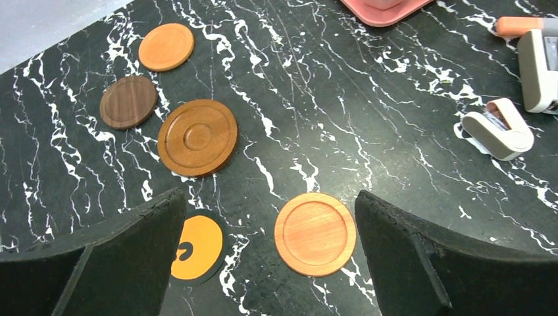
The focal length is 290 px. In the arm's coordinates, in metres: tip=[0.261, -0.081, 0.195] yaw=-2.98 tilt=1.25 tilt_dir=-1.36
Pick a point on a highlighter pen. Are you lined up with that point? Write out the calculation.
Highlighter pen: pixel (512, 26)
Where the gripper would land if lowered vertically: (293, 234)
Gap right in the image ≈ 0.277 m
Gap up in the image ≈ 0.245 m
Image right, in the arm's axes = (cos(yaw), sin(yaw)) = (cos(-2.98), sin(-2.98)) = (-0.987, -0.161)
Image up, in the arm's axes = (-sin(yaw), cos(yaw)) = (0.161, -0.987)
Move = gap right * image right + gap up * image up = 0.277 * (-0.987, -0.161) + 0.245 * (0.161, -0.987) = (-0.234, -0.286) m
Target = tip + move = (0.261, -0.081) + (-0.234, -0.286) = (0.027, -0.367) m
Distance to move = sqrt((-0.234)^2 + (-0.286)^2) = 0.370 m
Lined up (within 0.02 m)? 0.370 >= 0.02, so no
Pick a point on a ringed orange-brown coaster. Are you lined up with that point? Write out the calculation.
Ringed orange-brown coaster: pixel (314, 224)
Where the gripper would land if lowered vertically: (293, 234)
Gap right in the image ≈ 0.023 m
Gap up in the image ≈ 0.010 m
Image right, in the arm's axes = (cos(yaw), sin(yaw)) = (cos(-2.98), sin(-2.98)) = (-0.987, -0.161)
Image up, in the arm's axes = (-sin(yaw), cos(yaw)) = (0.161, -0.987)
Move = gap right * image right + gap up * image up = 0.023 * (-0.987, -0.161) + 0.010 * (0.161, -0.987) = (-0.021, -0.014) m
Target = tip + move = (0.261, -0.081) + (-0.021, -0.014) = (0.240, -0.095) m
Distance to move = sqrt((-0.021)^2 + (-0.014)^2) = 0.025 m
Lined up (within 0.02 m)? 0.025 >= 0.02, so no
